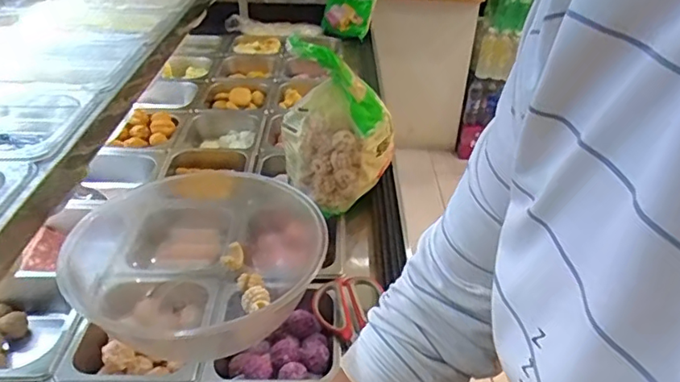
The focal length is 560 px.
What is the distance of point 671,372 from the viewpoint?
20.7 centimetres

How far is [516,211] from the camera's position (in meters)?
0.300

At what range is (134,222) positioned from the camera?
85.0 centimetres

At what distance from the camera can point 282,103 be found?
1229mm

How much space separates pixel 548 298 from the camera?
26.0 cm

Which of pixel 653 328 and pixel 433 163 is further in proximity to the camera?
pixel 433 163

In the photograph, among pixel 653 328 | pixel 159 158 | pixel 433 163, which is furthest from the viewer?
pixel 433 163

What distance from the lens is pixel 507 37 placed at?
7.623ft

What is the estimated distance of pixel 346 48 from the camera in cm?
154.1

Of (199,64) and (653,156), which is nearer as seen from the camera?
(653,156)

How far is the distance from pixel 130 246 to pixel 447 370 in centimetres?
57.5

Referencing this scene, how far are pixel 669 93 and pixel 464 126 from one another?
95.13 inches

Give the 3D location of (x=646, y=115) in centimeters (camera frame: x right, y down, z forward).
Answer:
(12.5, -3.1, 22.7)

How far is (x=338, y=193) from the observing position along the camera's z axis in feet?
2.770

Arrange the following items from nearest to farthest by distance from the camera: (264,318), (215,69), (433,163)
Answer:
(264,318)
(215,69)
(433,163)

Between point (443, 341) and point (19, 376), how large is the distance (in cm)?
48.6

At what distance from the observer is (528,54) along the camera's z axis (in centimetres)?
29.2

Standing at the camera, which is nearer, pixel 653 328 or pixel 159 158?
pixel 653 328

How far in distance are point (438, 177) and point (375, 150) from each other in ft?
5.379

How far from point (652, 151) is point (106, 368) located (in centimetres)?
62.3

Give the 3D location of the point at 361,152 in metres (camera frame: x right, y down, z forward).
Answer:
(0.031, -0.055, 0.806)

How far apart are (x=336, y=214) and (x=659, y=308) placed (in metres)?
0.664

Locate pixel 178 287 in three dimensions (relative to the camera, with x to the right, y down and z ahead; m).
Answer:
(-0.215, 0.128, 0.742)
